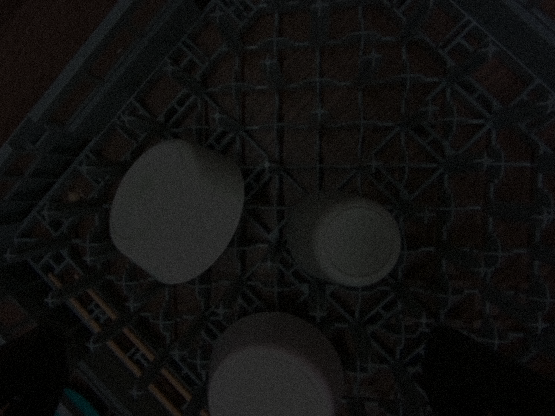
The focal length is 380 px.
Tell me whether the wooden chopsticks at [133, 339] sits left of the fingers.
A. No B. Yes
B.
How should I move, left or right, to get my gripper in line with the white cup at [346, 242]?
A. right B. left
A.
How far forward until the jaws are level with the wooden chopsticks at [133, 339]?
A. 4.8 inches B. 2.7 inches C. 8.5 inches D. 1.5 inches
C.
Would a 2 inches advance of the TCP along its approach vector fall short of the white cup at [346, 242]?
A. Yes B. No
A.
